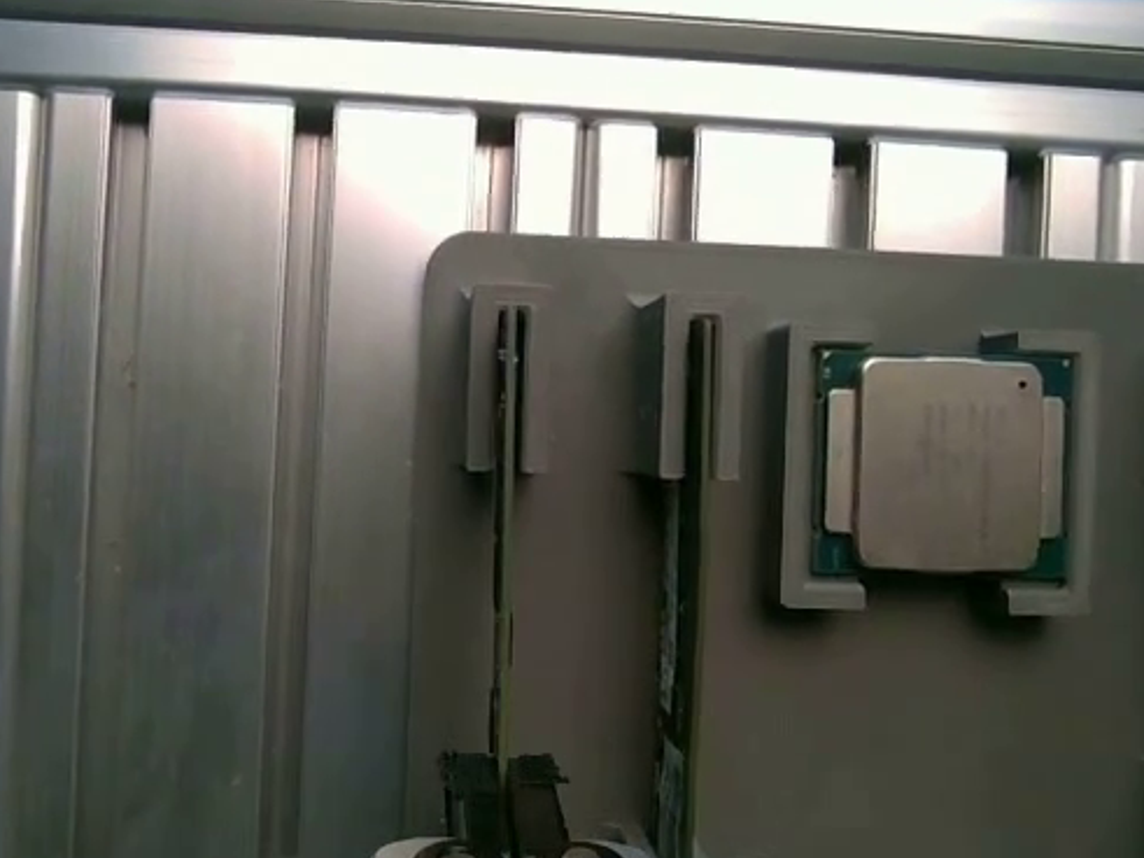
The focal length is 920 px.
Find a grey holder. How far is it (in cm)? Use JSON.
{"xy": [588, 605], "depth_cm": 19.7}
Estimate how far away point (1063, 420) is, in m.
0.19
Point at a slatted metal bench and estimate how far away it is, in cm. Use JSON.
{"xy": [66, 514], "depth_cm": 19.6}
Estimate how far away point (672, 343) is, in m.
0.18
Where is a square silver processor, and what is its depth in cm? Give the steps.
Position in the image: (937, 460)
Edges: (948, 360), (948, 572)
Size in pixels = 572 - 360 = 212 px
True size: about 4.3 cm
Depth = focal length * true size / size in pixels = 920 * 4.3 / 212 = 18.7 cm
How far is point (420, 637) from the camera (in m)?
0.20
